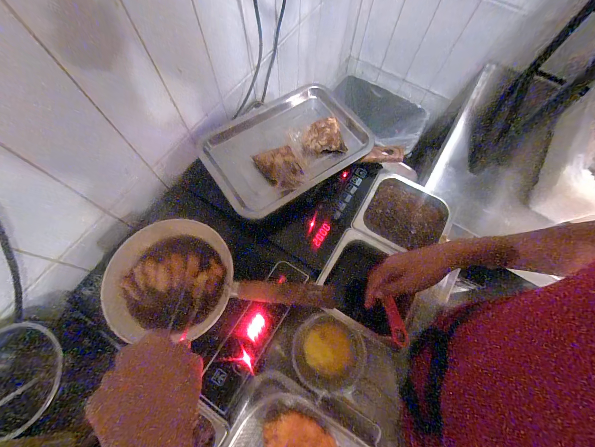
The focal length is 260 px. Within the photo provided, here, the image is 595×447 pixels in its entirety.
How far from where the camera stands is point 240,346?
427 millimetres

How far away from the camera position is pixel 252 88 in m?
0.599

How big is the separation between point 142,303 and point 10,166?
0.871ft

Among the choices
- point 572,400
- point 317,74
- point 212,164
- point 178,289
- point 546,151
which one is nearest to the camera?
point 572,400

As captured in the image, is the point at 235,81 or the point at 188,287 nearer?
the point at 188,287

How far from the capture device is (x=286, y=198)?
456mm

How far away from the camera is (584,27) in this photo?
0.570 metres

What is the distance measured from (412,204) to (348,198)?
0.134 metres

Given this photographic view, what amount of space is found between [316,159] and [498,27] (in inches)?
28.43

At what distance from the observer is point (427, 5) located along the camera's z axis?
76.6 cm

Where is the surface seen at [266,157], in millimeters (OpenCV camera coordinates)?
(-57, -122, 476)

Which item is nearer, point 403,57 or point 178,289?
point 178,289

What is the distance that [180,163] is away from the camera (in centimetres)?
51.5

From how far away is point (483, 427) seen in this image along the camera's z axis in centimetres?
32.1

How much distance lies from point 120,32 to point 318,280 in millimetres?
454

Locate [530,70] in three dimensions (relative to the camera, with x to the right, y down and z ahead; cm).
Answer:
(60.7, -39.9, 67.1)

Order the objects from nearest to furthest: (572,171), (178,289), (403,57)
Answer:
(178,289) < (572,171) < (403,57)

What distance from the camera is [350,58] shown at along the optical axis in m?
1.037

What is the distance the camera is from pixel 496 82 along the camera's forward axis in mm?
733

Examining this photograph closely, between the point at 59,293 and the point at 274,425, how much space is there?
0.408 meters

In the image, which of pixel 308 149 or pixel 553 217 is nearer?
pixel 308 149

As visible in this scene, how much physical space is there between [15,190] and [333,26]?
99.4cm

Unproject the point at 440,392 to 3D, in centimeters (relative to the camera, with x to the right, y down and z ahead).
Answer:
(20.4, 24.1, 36.6)
